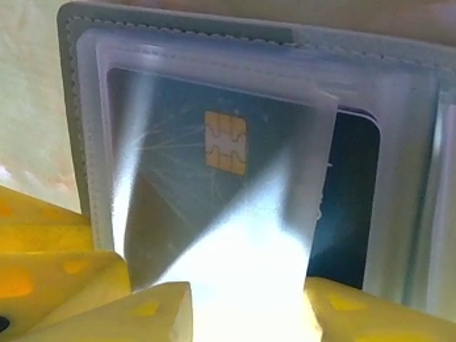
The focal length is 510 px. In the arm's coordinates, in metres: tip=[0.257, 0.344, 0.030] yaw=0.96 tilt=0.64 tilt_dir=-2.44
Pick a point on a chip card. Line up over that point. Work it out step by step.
Chip card: at (193, 182)
Where the gripper would land: (260, 290)
Error right in the picture ≈ -0.014 m
Error up in the picture ≈ 0.020 m
Picture right, in the arm's axes = (cos(yaw), sin(yaw)) = (cos(0.96), sin(0.96)) = (0.574, 0.819)
Picture up, in the arm's axes = (-sin(yaw), cos(yaw)) = (-0.819, 0.574)
Move = error right × picture right + error up × picture up = -0.014 × (0.574, 0.819) + 0.020 × (-0.819, 0.574) = (-0.024, 0.000) m
Goal = tip + move = (0.257, 0.344) + (-0.024, 0.000) = (0.233, 0.344) m
Distance to move = √((-0.024)² + 0.000²) = 0.024 m
Lined up to begin with (within 0.02 m)? 0.024 ≥ 0.02, so no
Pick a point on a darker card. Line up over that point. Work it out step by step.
Darker card: at (354, 182)
Where the gripper would land: (260, 290)
Error right in the picture ≈ 0.017 m
Error up in the picture ≈ 0.026 m
Picture right, in the arm's axes = (cos(yaw), sin(yaw)) = (cos(0.96), sin(0.96)) = (0.574, 0.819)
Picture up, in the arm's axes = (-sin(yaw), cos(yaw)) = (-0.819, 0.574)
Move = error right × picture right + error up × picture up = 0.017 × (0.574, 0.819) + 0.026 × (-0.819, 0.574) = (-0.012, 0.029) m
Goal = tip + move = (0.257, 0.344) + (-0.012, 0.029) = (0.245, 0.373) m
Distance to move = √((-0.012)² + 0.029²) = 0.031 m
Lined up to begin with (within 0.02 m)? 0.031 ≥ 0.02, so no
